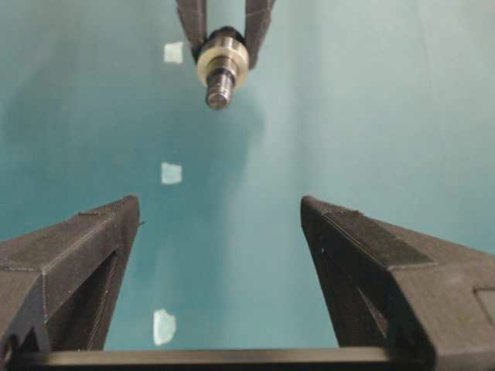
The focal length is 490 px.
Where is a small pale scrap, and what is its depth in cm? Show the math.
Position in the image: (164, 321)
Opposite edges: (164, 309), (164, 344)
Size in pixels = 344 - 309 = 35 px
True size ≈ 1.7 cm
Distance from the camera = focal length * true size / size in pixels = 490 * 1.7 / 35 = 23.8 cm
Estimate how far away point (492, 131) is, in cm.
31.1
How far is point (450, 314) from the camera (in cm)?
7.2
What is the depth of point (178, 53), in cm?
30.6
